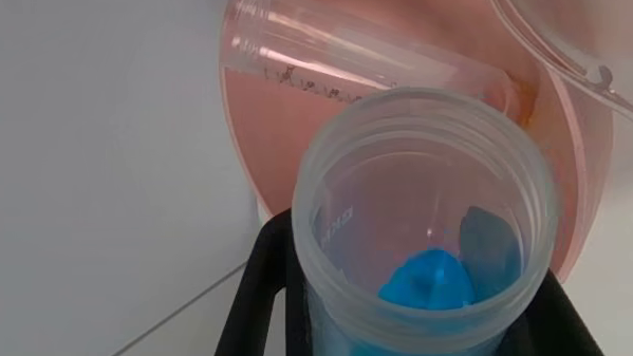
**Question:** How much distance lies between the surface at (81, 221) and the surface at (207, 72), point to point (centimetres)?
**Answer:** 9.8 centimetres

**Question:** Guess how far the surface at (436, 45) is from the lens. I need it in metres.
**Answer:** 0.270 metres

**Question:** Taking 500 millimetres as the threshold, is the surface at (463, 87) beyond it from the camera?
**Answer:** no

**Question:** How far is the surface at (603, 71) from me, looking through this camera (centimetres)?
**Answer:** 14.2 centimetres

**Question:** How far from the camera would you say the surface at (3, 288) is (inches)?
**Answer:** 12.2 inches

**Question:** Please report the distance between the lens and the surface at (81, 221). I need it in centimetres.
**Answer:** 32.9 centimetres

